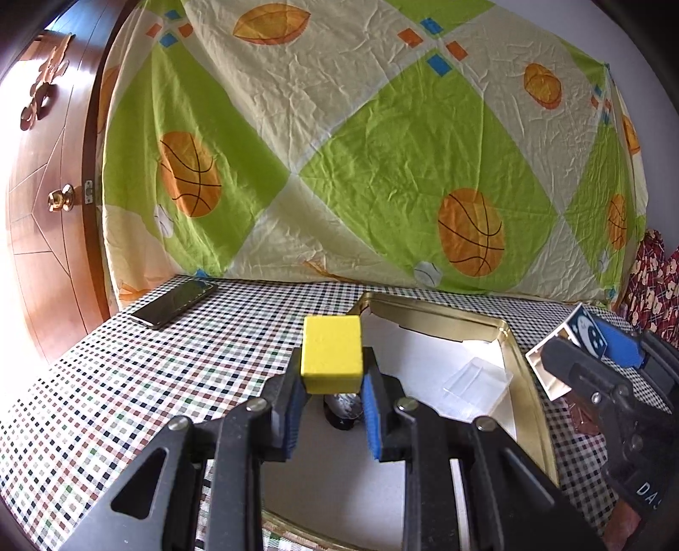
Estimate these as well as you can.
(1) camera to the surface at (457, 363) longer than camera to the surface at (435, 173)? (yes/no)
Solution: no
(2) camera to the surface at (422, 284) longer than camera to the surface at (372, 370)? (yes/no)
Solution: yes
(3) camera to the surface at (528, 183) longer than camera to the surface at (166, 267)? (yes/no)
Solution: no
(4) Has the surface at (171, 249) got more than 1 m of space between it and the camera? (yes/no)
Solution: no
